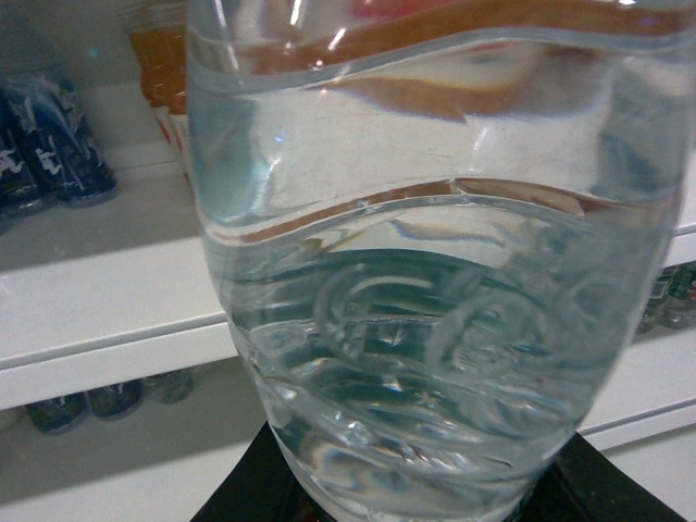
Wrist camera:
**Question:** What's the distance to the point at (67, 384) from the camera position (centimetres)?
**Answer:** The point at (67, 384) sits about 31.0 centimetres away.

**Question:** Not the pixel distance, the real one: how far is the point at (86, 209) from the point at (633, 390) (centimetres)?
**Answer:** Best guess: 76.7 centimetres.

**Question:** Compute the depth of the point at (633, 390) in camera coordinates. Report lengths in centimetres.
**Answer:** About 61.8 centimetres from the camera.

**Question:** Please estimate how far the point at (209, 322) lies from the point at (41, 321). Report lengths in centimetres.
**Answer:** 13.6 centimetres

